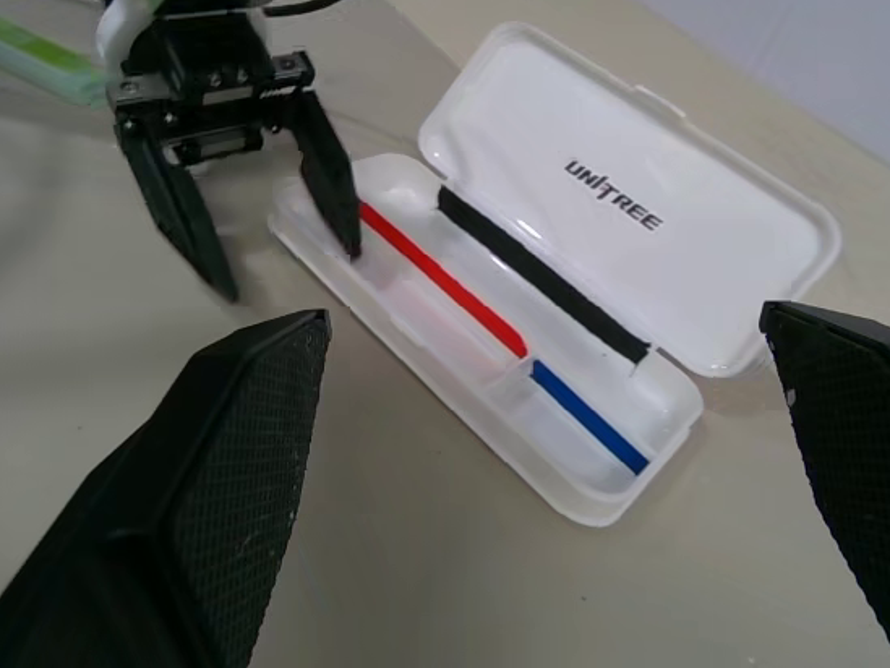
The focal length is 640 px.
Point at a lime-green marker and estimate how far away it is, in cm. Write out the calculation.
Position in the image: (44, 59)
Edges: (33, 83), (53, 40)
Size in the image = sqrt((53 - 33)^2 + (83 - 40)^2) = 47 px
Real size: about 2.5 cm
Depth = focal length * real size / size in the image = 640 * 2.5 / 47 = 34.0 cm
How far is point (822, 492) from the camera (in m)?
0.084
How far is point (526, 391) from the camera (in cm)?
25.4
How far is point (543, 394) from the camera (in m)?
0.256
